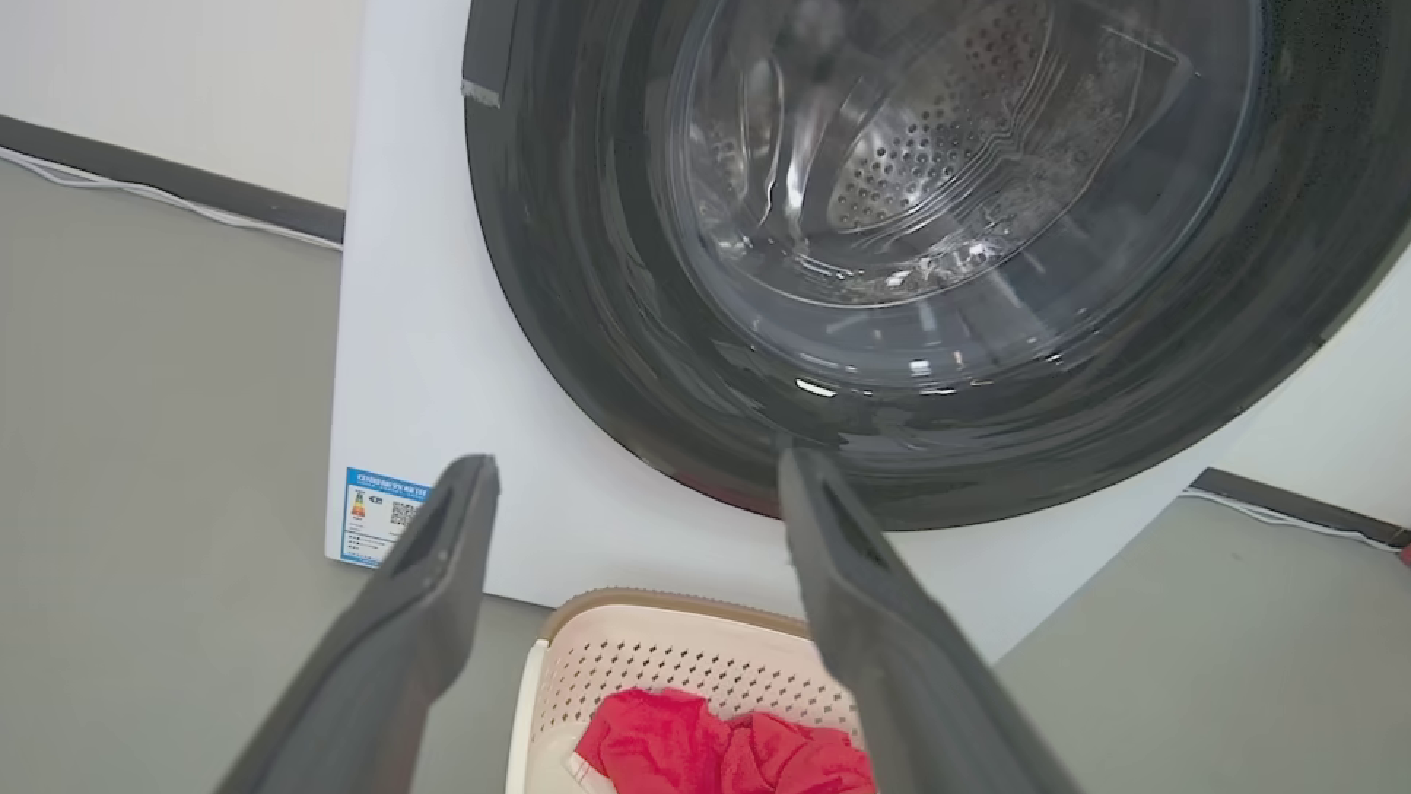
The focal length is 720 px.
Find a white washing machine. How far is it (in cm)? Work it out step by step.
Location: (906, 165)
Endpoints: (346, 261), (1394, 261)
Apparent size = 1394 - 346 = 1048 px
True size ≈ 59.2 cm
Depth = focal length * true size / apparent size = 720 * 59.2 / 1048 = 40.7 cm
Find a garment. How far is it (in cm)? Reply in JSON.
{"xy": [744, 793], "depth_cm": 54.0}
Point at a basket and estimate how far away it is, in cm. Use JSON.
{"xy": [628, 640], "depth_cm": 56.3}
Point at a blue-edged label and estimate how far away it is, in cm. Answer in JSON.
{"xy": [381, 496], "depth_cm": 56.5}
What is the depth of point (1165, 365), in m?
0.44
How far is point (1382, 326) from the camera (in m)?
1.05
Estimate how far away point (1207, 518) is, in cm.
124.3
